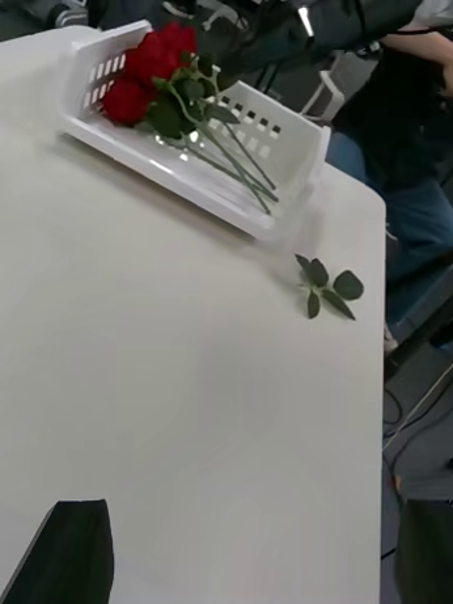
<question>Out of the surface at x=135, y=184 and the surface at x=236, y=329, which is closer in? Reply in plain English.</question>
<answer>The surface at x=236, y=329, I think.</answer>
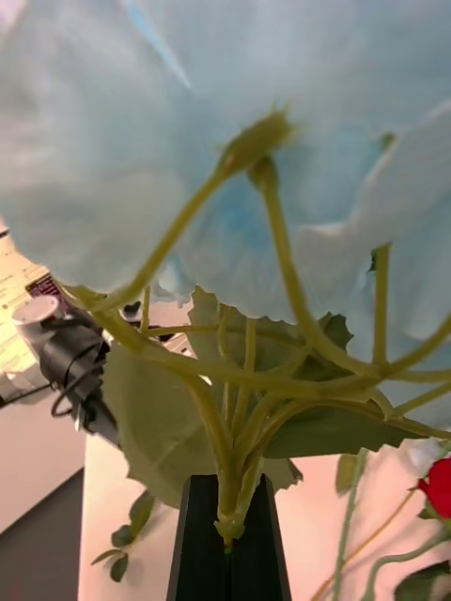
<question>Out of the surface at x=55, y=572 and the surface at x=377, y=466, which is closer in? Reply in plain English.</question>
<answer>The surface at x=377, y=466, I think.</answer>
